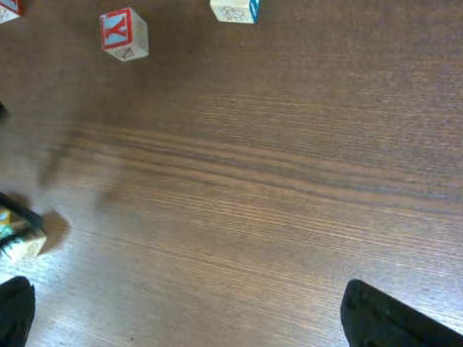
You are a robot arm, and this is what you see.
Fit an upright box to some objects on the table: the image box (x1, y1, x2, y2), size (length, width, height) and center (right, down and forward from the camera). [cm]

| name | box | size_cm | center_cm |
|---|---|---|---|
| wooden alphabet block | [100, 8, 149, 61] | [3.5, 3.4, 3.1] | [-9.2, -12.1, 27.9] |

